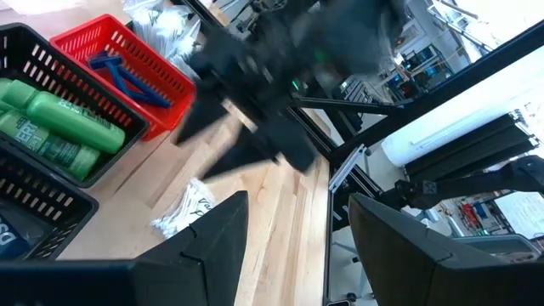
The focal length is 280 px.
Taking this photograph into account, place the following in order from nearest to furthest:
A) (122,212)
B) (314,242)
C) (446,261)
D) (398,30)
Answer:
(446,261), (398,30), (122,212), (314,242)

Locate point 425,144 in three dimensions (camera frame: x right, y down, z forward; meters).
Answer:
(2.168, -0.167, 3.925)

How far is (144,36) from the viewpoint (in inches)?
15.40

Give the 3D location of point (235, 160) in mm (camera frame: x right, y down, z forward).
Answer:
(-38, 4, 268)

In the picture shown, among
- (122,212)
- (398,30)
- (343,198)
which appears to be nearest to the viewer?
(398,30)

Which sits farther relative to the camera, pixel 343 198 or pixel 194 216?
pixel 343 198

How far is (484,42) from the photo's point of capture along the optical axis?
3.315m

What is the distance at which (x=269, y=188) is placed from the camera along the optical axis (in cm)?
51.6

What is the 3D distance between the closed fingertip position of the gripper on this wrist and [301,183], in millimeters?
502

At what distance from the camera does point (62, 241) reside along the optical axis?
21.2 centimetres

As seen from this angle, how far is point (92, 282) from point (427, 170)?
14.832 feet

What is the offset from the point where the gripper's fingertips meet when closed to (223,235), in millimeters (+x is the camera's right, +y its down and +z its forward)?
(-23, 2, -38)

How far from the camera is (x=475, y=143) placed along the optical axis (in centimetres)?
365.1

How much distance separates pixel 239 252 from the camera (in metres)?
0.089

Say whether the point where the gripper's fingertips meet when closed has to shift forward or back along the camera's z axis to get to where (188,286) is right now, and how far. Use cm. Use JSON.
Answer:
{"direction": "back", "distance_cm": 5.8}

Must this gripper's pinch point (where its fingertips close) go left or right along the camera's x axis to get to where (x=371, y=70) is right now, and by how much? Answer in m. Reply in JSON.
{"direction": "right", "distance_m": 0.068}

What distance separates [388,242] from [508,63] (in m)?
0.645

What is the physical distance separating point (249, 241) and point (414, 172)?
424.2 centimetres

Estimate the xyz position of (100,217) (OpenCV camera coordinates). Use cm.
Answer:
(-18.1, 6.4, 28.5)

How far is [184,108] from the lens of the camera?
38.9 cm

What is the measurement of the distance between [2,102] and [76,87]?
0.068 m

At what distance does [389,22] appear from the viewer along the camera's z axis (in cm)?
21.5

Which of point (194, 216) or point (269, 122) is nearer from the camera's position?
point (269, 122)

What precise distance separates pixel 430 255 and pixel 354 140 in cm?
69.4

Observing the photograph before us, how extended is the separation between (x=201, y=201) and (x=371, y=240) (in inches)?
12.74

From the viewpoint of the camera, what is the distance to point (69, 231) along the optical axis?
0.222 meters

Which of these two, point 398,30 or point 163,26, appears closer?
point 398,30
